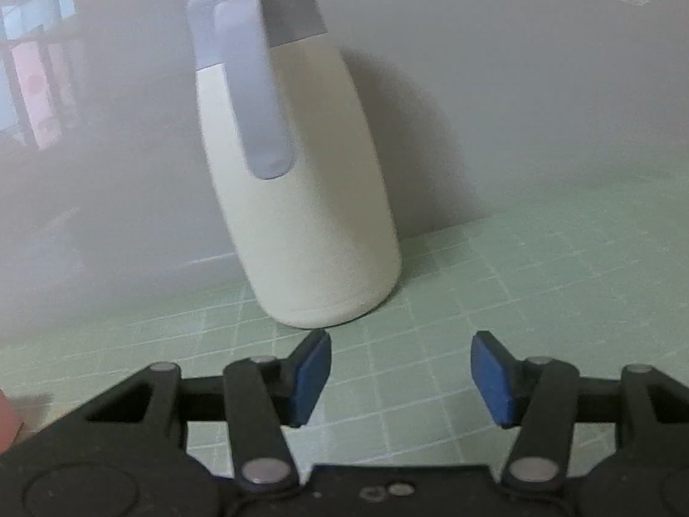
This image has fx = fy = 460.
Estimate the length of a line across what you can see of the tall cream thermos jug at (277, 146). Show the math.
True span ≈ 11.8 cm
Edge pixels: (208, 166), (366, 121)
Apparent span = sqrt((366 - 208)^2 + (166 - 121)^2) = 164 px
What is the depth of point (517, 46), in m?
0.400
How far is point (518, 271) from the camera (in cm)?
35.8
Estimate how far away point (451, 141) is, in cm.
42.9
